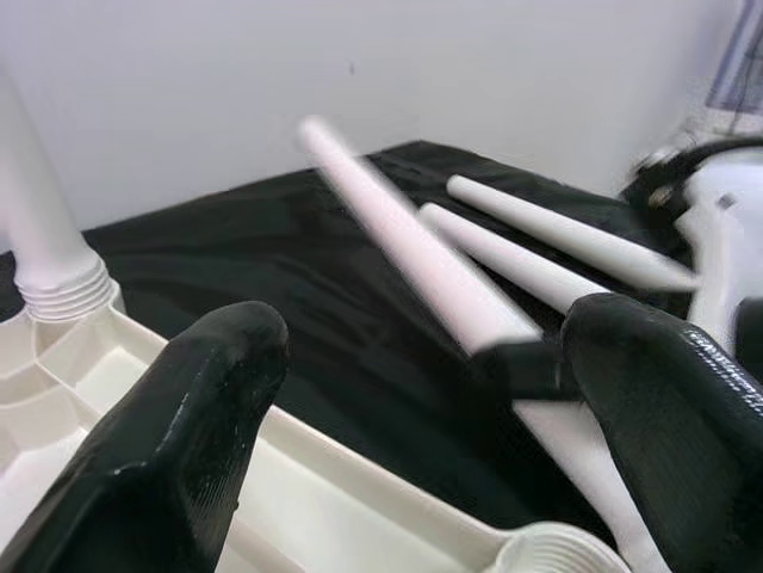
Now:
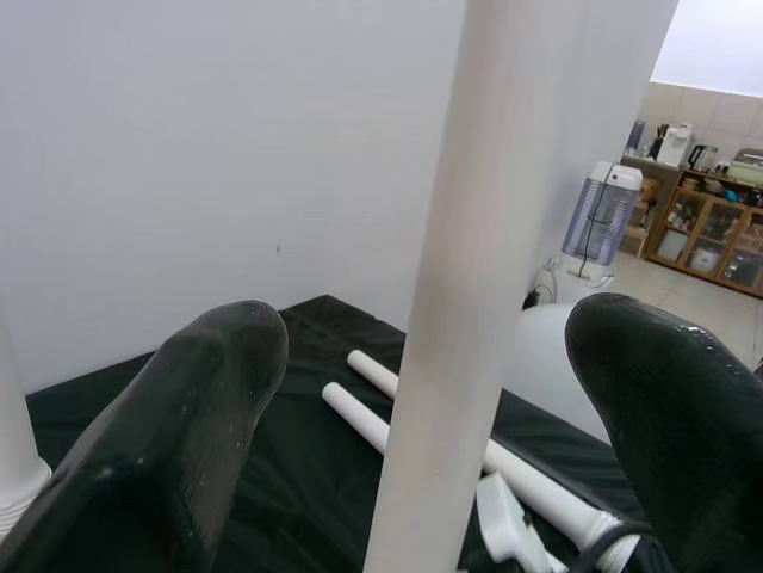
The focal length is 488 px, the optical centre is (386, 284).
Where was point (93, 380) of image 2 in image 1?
[169, 210]
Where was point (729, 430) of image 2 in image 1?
on the gripper
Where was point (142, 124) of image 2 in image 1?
out of view
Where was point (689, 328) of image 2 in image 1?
on the gripper
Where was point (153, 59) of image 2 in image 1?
out of view
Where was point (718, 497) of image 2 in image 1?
on the gripper
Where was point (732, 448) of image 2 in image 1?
on the gripper
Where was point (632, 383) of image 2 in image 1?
on the gripper
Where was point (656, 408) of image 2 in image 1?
on the gripper
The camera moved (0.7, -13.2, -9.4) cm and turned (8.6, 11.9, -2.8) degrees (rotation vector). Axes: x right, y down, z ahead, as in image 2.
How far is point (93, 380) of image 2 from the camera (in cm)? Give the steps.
In image 1: (169, 210)
Lens distortion: small
With the camera's turn undone = (169, 210) rotated by (-8.6, -11.9, 2.8) degrees = (40, 265)
Disparity in y = 265 - 380 = -115 px
Pixels from centre = 265 - 284 = -19 px
Depth = (focal length * move down - pixels from centre * move ahead) / disparity = (488 * (-13.2) - (-19) * (-9.4)) / (-115) = (-6441.6 - 178.6) / (-115) = -6620.2 / (-115) = 57.6 cm
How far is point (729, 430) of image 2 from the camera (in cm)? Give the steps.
In image 1: it moves with the camera, so can't triangulate
Depth by eye ~ 6.1 cm
